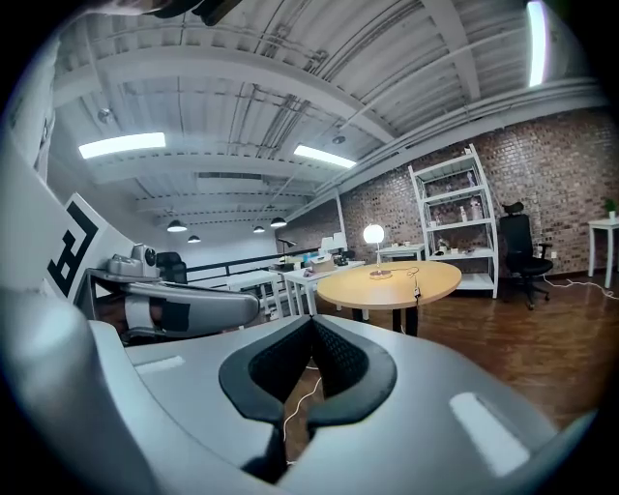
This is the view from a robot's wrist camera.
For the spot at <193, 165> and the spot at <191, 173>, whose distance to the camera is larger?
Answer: spot at <191, 173>
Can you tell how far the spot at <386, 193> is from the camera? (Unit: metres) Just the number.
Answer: 2.84
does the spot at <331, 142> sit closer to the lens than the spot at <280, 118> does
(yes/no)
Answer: No
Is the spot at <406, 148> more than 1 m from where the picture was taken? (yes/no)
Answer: Yes
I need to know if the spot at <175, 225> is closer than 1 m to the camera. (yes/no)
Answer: No
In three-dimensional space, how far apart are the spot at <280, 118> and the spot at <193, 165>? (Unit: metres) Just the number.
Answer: 1.73
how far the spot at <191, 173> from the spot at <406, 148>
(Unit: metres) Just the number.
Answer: 4.57
